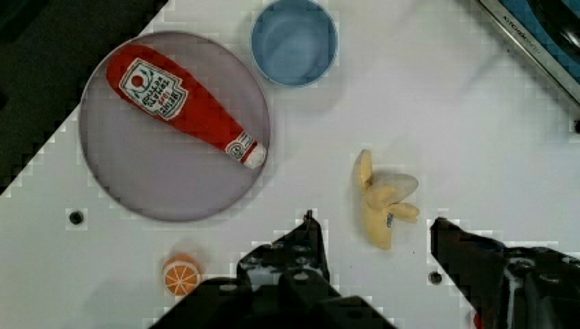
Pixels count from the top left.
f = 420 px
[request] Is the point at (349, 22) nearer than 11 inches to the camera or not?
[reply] No.
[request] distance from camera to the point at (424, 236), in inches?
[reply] 22.7
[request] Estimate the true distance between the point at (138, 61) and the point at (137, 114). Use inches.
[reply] 3.1
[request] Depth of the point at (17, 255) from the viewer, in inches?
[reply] 22.5
